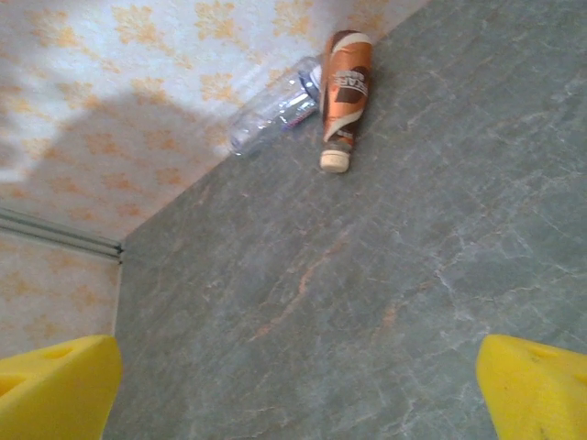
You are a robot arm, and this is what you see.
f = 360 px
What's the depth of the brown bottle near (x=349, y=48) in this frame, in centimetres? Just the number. 41.3
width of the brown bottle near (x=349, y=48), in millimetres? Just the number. 52
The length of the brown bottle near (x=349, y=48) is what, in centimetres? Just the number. 16.6
